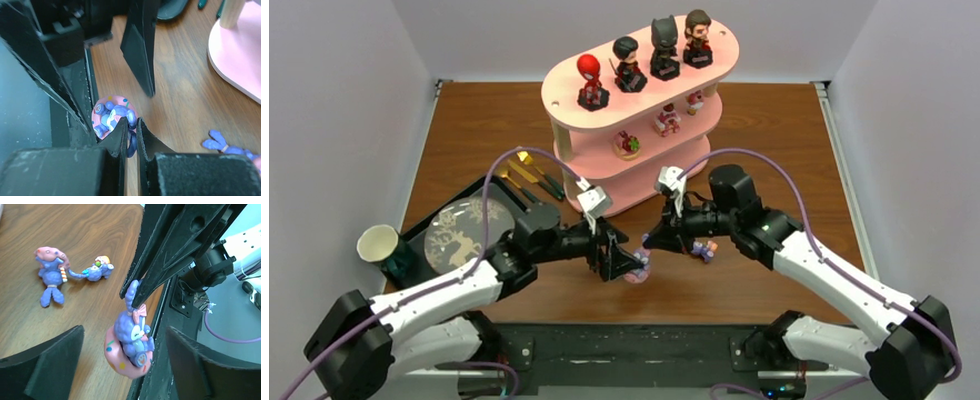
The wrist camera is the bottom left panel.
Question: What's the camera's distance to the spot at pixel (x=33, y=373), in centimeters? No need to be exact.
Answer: about 7 cm

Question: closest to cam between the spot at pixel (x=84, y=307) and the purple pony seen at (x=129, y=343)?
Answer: the purple pony seen at (x=129, y=343)

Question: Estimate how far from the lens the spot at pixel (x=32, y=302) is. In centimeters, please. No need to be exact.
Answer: about 27 cm

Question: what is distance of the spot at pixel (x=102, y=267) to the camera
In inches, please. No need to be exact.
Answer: about 13 in

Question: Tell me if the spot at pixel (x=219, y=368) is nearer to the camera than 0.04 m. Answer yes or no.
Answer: no

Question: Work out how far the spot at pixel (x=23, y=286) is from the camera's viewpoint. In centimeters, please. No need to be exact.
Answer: about 27 cm

